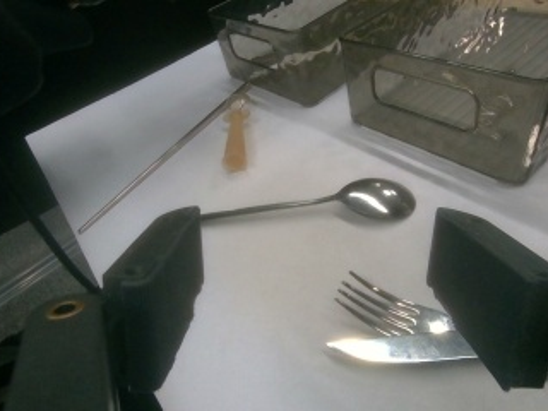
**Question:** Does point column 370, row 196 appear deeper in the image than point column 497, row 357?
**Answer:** yes

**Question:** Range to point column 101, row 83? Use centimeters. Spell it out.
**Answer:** one hundred twelve centimetres

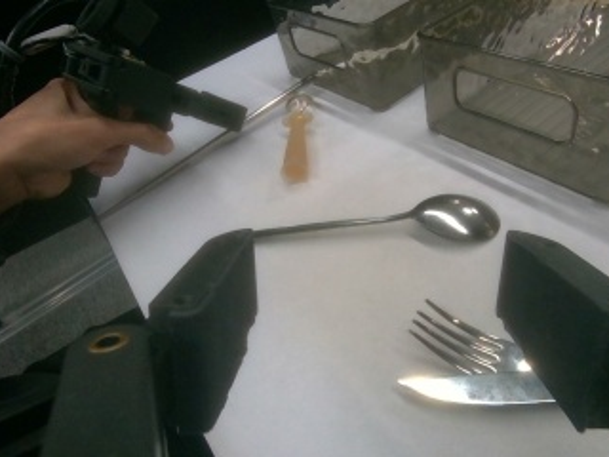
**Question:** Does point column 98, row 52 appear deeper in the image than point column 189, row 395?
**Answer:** yes

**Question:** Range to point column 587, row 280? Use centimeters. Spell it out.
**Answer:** seven centimetres

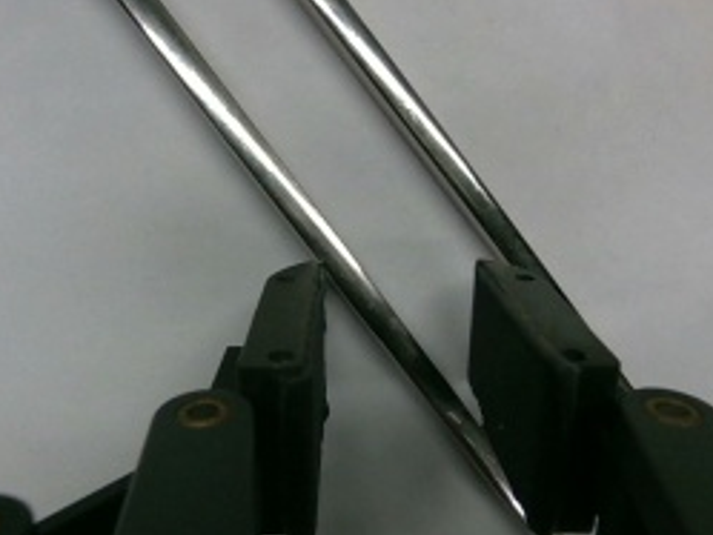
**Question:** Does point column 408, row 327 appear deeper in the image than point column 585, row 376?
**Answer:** yes

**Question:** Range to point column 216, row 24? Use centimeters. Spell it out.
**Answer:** eleven centimetres

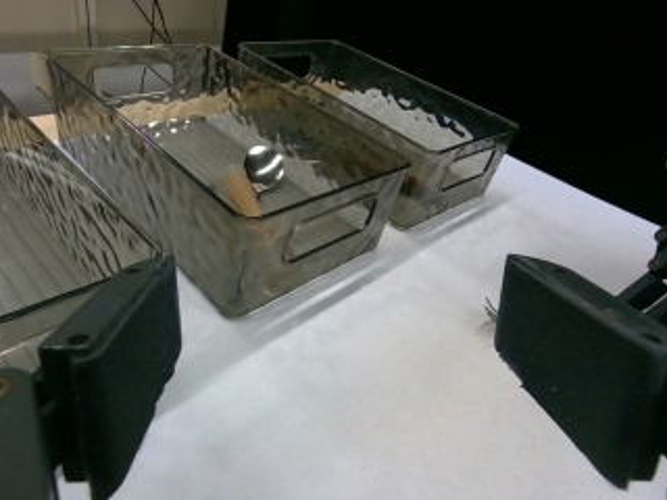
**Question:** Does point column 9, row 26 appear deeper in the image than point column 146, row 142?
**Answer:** yes

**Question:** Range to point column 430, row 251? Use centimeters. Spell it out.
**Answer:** thirty-eight centimetres

